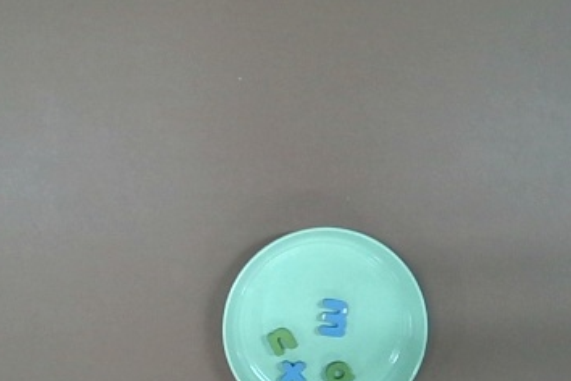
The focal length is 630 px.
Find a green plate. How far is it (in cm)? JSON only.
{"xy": [325, 322], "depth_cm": 63.1}
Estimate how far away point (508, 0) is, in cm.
61.3
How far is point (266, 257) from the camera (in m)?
0.615
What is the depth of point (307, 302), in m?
0.631
